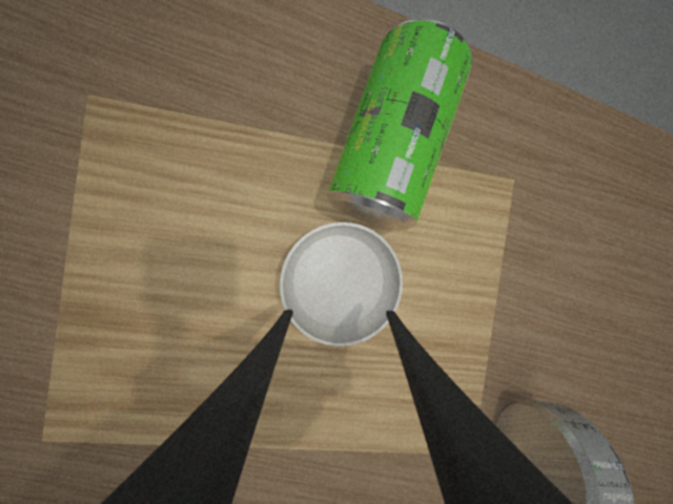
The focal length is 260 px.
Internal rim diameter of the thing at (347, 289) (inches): 3.5
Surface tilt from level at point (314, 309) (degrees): 0
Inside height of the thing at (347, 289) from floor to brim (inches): 0.8
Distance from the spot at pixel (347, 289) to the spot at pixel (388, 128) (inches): 4.9
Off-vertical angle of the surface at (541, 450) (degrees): 0
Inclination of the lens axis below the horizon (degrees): 82
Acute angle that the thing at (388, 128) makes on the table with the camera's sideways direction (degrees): 70
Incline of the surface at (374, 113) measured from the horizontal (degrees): 45
